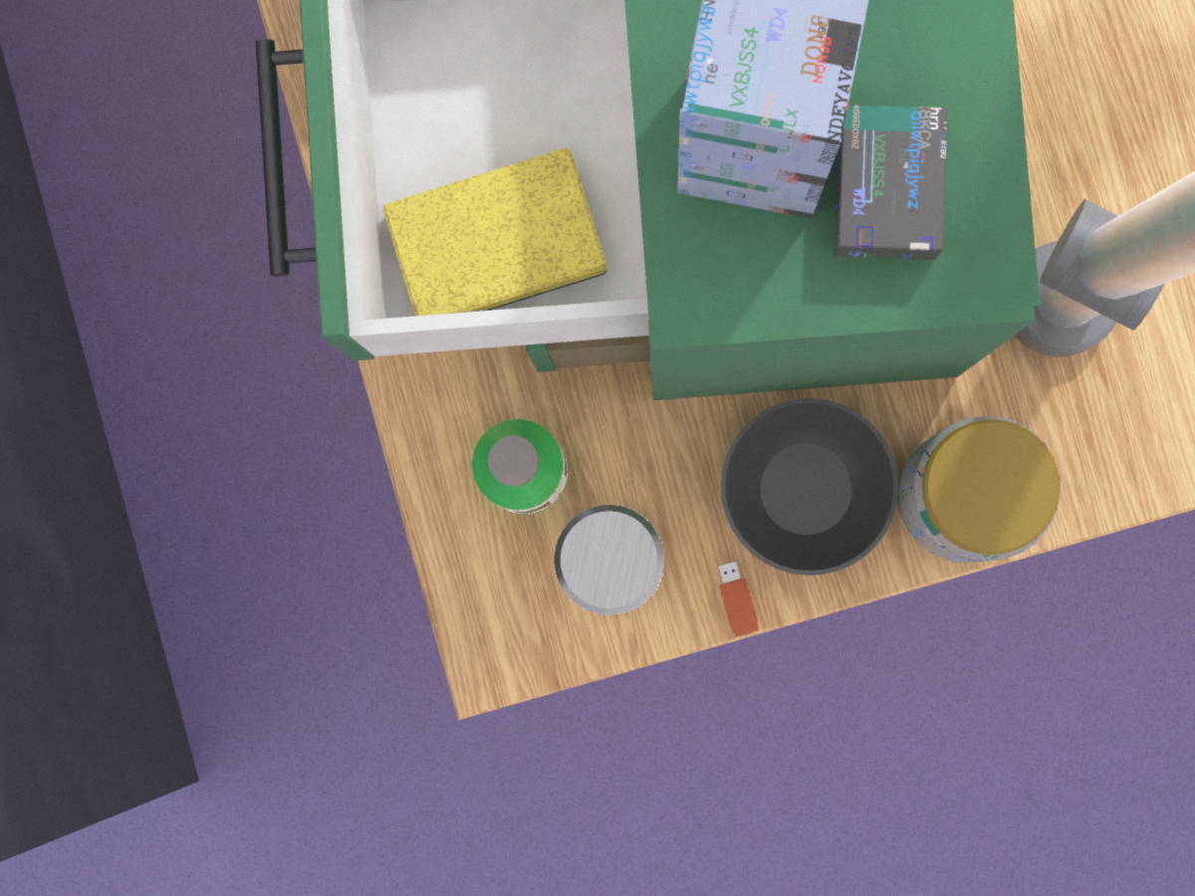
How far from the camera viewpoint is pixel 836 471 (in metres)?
1.41

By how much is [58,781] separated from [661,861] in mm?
671

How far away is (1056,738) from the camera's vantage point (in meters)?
2.13

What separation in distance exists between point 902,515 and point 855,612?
2.485ft

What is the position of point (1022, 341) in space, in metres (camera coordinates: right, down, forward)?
(0.276, -0.069, 1.409)

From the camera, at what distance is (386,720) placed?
7.060 feet

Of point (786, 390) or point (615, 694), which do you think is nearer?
point (786, 390)

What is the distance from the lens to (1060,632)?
7.010 ft

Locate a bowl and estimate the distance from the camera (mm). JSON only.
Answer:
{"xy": [809, 486], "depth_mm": 1411}

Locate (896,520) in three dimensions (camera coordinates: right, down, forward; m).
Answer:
(0.195, 0.047, 1.412)

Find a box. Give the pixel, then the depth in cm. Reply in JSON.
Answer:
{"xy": [767, 101], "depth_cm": 93.8}

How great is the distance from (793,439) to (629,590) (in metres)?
0.18

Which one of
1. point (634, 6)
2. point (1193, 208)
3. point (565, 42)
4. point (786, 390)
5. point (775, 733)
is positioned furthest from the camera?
point (775, 733)

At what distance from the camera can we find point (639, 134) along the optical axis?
1133mm

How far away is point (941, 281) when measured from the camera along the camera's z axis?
3.684 ft

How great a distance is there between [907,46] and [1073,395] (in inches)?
14.33

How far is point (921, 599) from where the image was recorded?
214.3 cm

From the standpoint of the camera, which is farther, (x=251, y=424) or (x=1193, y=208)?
(x=251, y=424)

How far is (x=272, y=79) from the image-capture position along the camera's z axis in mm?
1216
